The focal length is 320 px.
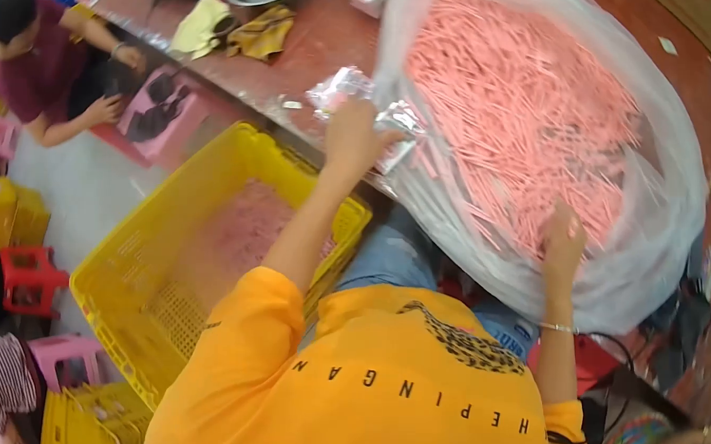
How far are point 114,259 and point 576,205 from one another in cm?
91.1

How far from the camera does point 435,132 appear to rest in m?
0.480

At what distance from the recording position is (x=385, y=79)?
489 mm

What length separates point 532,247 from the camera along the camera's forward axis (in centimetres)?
42.8

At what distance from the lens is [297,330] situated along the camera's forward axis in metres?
0.383

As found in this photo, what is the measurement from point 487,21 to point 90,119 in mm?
1151

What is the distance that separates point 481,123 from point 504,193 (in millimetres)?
115

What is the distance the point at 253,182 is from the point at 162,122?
0.357m

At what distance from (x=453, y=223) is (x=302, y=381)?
12.55 inches

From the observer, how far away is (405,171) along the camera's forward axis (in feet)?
1.577

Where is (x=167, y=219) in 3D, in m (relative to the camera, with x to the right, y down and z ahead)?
(-0.471, 0.002, 0.719)

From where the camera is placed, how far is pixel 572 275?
35.8cm

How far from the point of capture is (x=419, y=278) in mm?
600

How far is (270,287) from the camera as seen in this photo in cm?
36.5

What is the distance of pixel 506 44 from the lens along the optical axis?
0.421 metres

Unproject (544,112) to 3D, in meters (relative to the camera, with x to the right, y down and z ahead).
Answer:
(0.317, -0.174, 0.446)

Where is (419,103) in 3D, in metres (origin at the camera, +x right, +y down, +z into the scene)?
(0.103, -0.186, 0.483)
